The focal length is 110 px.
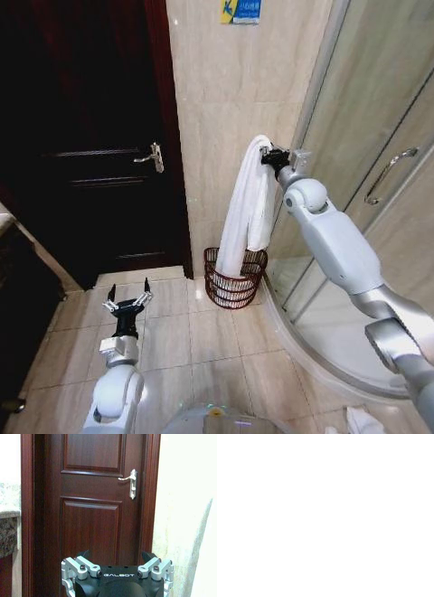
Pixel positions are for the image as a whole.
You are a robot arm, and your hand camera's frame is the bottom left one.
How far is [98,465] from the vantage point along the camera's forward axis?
73.3 cm

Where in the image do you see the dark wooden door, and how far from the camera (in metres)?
(91, 519), 0.757 metres

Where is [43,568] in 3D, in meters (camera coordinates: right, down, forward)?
(-0.483, 0.279, 0.794)

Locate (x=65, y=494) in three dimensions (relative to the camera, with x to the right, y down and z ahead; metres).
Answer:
(-0.307, -0.119, 0.757)

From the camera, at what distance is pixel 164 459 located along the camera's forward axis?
61.6 centimetres

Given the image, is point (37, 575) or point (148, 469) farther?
point (37, 575)

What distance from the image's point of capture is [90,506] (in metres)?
0.753

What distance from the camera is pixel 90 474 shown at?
0.739 metres

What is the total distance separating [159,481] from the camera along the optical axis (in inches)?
24.53

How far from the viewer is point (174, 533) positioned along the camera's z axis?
0.622m

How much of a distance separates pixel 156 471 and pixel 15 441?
84.9 centimetres

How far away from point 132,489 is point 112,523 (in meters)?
0.212

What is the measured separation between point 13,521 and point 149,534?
79.4 centimetres

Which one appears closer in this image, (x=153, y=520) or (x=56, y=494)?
(x=153, y=520)

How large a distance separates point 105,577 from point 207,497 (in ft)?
2.406

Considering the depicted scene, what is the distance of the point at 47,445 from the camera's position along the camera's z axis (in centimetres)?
73.6

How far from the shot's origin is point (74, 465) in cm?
74.2
